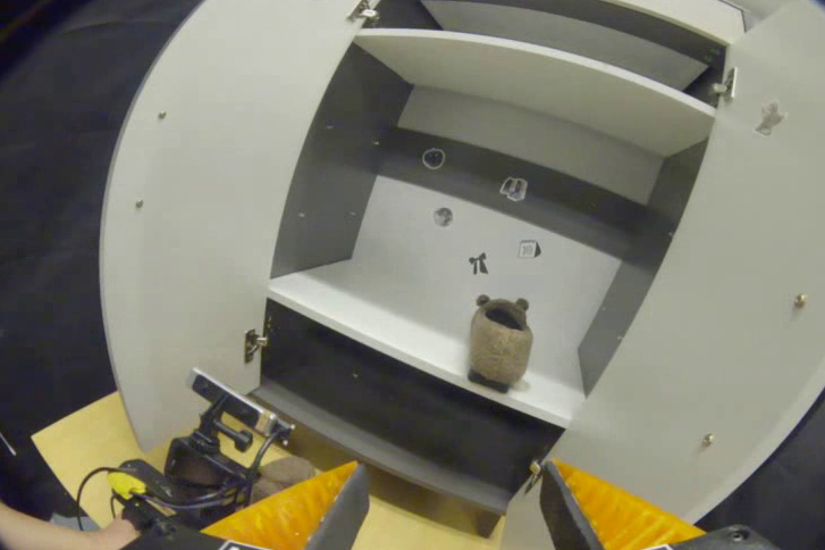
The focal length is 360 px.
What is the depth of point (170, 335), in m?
0.321
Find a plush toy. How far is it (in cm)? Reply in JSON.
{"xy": [501, 335], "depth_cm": 40.2}
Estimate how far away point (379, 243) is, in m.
0.723
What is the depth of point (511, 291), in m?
0.684
